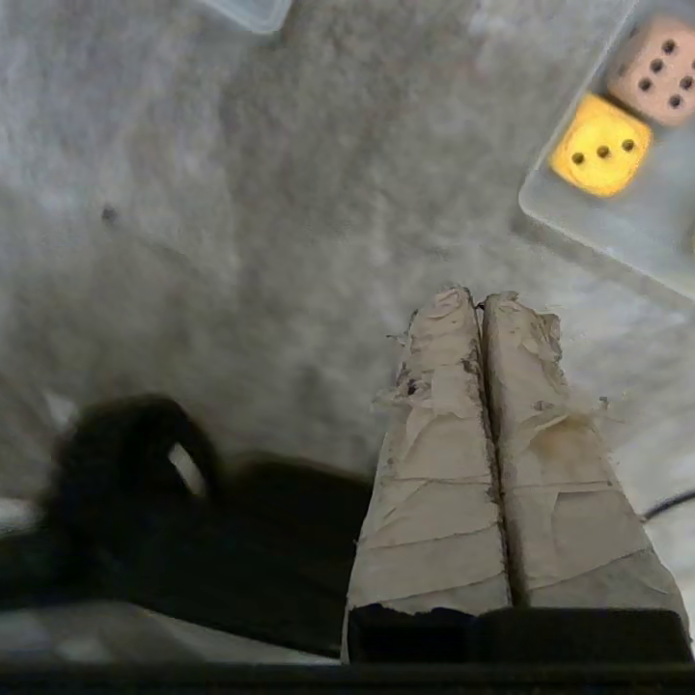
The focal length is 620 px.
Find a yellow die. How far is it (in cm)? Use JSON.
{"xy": [599, 152], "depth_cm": 37.7}
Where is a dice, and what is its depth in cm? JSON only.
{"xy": [668, 61], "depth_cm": 34.6}
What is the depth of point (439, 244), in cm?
46.1
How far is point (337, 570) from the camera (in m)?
0.382
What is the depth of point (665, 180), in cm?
42.4
